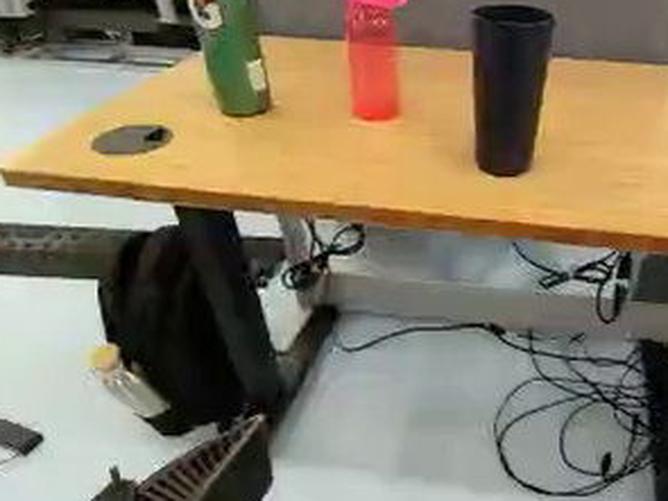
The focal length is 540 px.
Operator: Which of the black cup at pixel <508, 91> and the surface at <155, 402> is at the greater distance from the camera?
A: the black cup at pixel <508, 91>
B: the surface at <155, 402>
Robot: B: the surface at <155, 402>
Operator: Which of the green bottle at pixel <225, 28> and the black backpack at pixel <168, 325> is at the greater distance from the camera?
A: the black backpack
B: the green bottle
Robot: A: the black backpack
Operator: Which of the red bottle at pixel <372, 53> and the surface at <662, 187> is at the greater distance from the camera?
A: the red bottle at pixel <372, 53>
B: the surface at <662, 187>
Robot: A: the red bottle at pixel <372, 53>
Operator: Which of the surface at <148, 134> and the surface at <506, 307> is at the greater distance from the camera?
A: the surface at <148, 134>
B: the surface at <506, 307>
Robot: B: the surface at <506, 307>
